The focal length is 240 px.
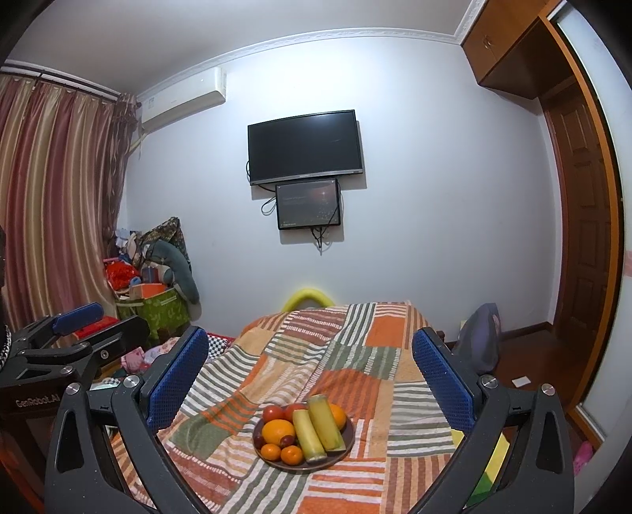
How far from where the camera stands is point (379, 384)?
527 millimetres

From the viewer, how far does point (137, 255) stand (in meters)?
1.531

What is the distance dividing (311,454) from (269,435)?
85 mm

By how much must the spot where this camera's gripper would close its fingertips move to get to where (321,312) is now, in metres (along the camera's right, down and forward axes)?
(0.045, 0.147, 0.757)

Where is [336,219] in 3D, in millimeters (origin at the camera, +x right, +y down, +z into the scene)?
(161, -251, 1426)

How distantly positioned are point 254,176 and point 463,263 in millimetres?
1486

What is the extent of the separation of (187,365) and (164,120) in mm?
2239

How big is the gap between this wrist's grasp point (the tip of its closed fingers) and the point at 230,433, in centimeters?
43.0

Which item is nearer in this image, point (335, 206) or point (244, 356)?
point (244, 356)

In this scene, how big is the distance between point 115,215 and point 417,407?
7.794 feet

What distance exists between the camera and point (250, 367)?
24.82 inches

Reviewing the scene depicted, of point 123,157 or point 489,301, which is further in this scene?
point 123,157

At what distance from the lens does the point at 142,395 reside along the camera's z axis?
0.074 meters

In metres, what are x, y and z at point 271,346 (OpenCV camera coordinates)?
(-0.116, 0.257, 0.711)

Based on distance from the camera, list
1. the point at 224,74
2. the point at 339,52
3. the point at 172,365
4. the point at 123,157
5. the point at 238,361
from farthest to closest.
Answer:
the point at 123,157 > the point at 224,74 > the point at 339,52 > the point at 238,361 > the point at 172,365

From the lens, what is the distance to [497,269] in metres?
1.358

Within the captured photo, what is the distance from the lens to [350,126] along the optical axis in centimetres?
132.5

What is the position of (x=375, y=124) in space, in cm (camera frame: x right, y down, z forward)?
(42.8, -88.9, 135.9)

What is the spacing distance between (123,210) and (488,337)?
3.019 metres

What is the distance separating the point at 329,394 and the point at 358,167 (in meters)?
1.245

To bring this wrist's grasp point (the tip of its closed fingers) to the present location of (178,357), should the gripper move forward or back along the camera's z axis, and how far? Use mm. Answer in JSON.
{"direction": "back", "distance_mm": 26}

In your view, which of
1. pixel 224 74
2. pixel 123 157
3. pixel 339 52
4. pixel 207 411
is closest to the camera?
pixel 207 411

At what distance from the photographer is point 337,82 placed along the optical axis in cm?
134.2

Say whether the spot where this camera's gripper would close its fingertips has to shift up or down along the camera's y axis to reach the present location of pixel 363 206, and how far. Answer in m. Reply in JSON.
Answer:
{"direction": "up", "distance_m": 0.382}

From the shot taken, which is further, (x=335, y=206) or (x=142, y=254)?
(x=142, y=254)

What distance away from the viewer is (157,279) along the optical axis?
4.926ft

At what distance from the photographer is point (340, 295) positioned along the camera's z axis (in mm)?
1569
